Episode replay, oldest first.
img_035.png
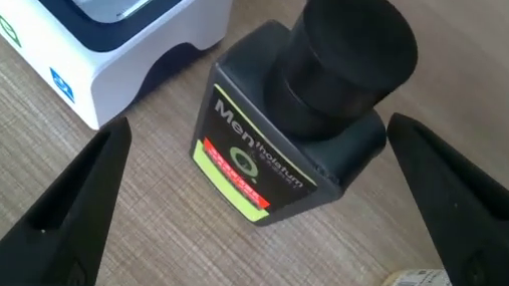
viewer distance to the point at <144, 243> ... 7 in.
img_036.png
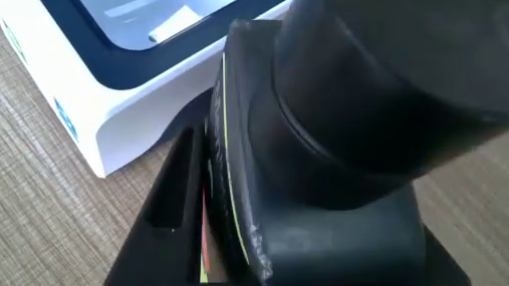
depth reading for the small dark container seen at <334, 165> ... 2 in.
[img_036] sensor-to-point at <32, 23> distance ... 4 in.
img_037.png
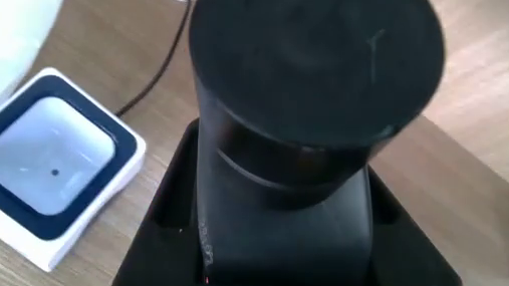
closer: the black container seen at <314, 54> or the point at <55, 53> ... The black container seen at <314, 54>.
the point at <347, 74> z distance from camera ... 2 in.
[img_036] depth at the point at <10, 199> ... 5 in.
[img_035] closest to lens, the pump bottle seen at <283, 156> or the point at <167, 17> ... The pump bottle seen at <283, 156>.
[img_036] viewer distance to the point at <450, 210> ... 8 in.
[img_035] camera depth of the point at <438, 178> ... 4 in.
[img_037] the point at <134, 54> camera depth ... 13 in.
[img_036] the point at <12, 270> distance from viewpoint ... 5 in.
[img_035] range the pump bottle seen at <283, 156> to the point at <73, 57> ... 4 in.
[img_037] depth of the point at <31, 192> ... 8 in.
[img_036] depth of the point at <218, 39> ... 5 in.
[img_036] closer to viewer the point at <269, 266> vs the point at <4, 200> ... The point at <269, 266>.
